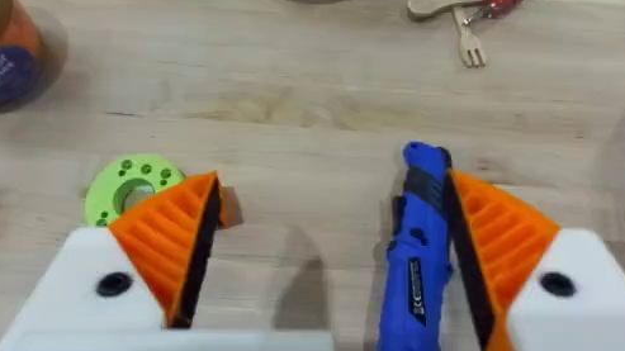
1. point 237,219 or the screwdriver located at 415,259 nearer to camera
the screwdriver located at 415,259
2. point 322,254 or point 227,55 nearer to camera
point 322,254
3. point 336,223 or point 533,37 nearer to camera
point 336,223
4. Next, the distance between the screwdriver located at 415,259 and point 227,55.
11.3 inches
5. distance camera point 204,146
17.8 inches
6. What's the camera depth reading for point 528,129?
17.7 inches
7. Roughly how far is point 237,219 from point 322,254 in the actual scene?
3.3 inches
